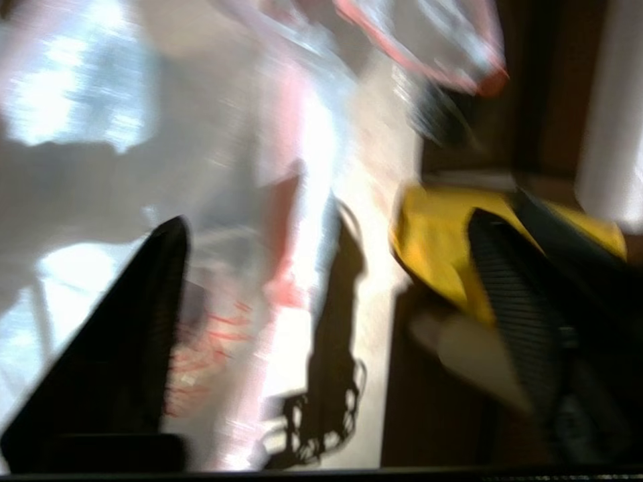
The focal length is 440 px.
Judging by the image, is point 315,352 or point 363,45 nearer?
point 363,45

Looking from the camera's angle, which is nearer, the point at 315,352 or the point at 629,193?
the point at 629,193

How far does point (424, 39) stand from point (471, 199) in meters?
0.327

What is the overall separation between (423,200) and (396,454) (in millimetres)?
601

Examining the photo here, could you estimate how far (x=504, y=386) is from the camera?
2.478 feet

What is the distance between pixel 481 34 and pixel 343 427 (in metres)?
0.765

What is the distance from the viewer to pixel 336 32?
61.9 centimetres

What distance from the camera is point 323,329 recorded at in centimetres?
84.3

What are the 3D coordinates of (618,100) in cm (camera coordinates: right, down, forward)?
(37.0, -17.6, 57.8)

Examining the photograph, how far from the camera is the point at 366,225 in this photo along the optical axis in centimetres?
84.7

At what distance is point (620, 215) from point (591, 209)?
0.032m

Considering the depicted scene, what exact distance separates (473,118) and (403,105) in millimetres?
139

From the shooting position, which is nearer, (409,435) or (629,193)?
(629,193)

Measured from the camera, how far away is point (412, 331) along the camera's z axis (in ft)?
3.162

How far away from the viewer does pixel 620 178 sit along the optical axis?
572 millimetres

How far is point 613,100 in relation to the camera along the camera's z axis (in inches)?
22.94

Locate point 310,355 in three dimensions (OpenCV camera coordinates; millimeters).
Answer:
(-23, 219, 836)

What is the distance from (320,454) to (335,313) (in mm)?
306

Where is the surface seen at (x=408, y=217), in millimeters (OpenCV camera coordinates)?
(160, -43, 842)

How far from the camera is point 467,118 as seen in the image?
85.9 centimetres

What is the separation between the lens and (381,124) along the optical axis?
82.1 cm
